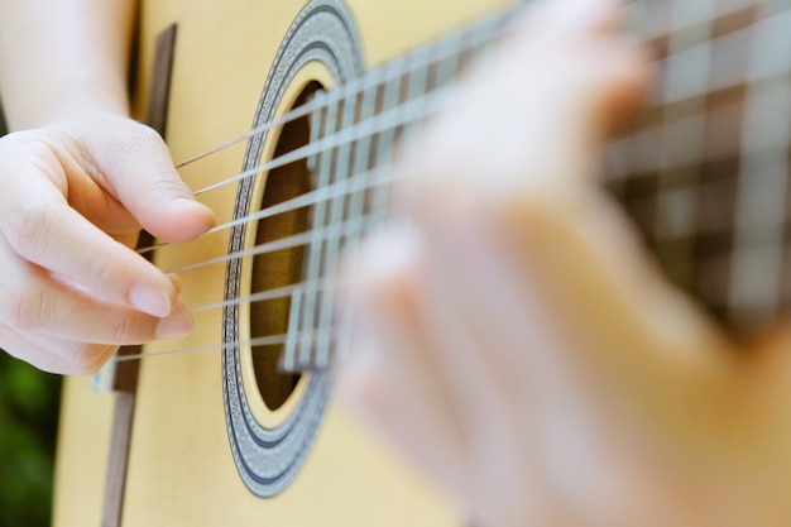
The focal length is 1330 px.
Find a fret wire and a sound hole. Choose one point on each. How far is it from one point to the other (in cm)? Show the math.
Fret wire: pixel (334, 244), depth ≈ 25.6 cm
Sound hole: pixel (278, 262), depth ≈ 34.4 cm
Offset in the image plane ≈ 1.9 cm
Depth offset = 34.4 - 25.6 = 8.8 cm
Distance = √(offset in the image plane² + depth offset²) = √(1.9² + 8.8²) = 9.0 cm
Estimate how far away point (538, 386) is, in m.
0.199
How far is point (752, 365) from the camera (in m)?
0.200
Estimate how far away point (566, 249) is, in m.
0.193
